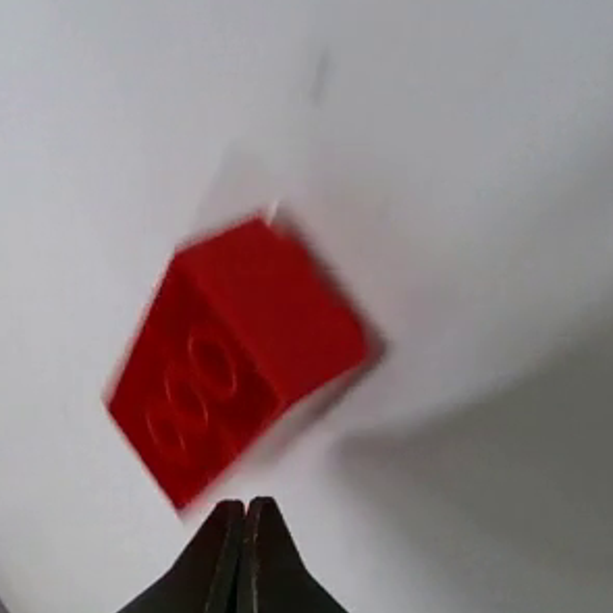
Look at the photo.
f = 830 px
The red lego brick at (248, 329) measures 31 mm across.
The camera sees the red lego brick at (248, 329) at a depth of 132 mm.
